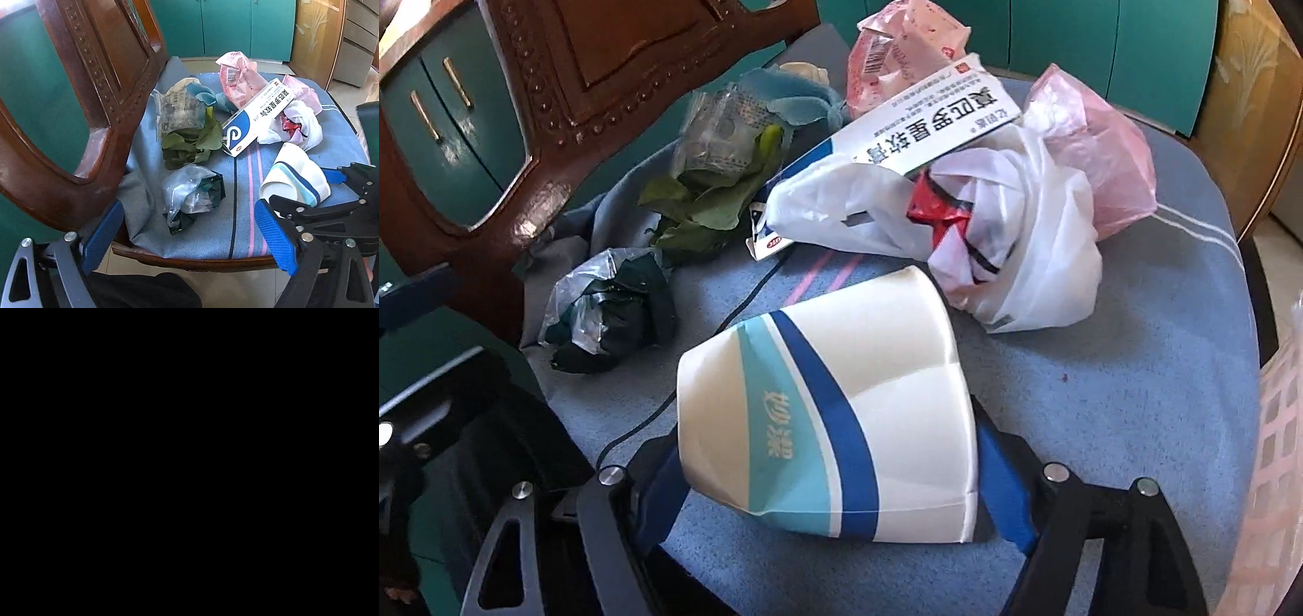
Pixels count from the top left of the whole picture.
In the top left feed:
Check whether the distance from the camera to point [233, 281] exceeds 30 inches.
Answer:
nope
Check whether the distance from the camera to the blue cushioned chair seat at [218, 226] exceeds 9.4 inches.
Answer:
nope
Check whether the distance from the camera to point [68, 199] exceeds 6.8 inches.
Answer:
nope
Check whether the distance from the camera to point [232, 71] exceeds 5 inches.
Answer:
yep
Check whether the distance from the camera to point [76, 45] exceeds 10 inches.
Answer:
nope
